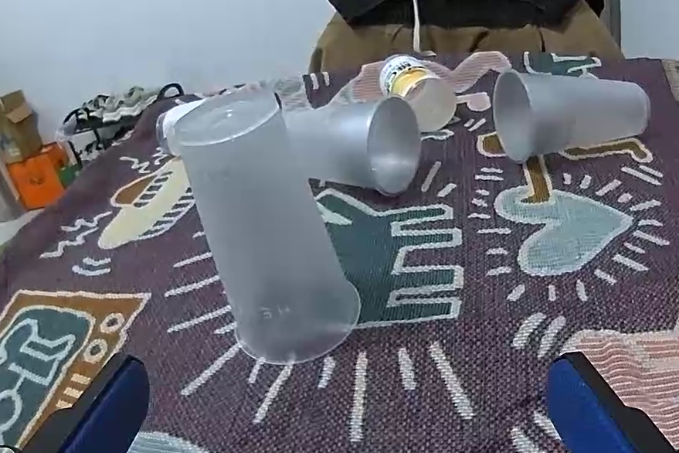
What would you say the width of the frosted translucent cup at 292,298 is, in metres?
0.066 metres or so.
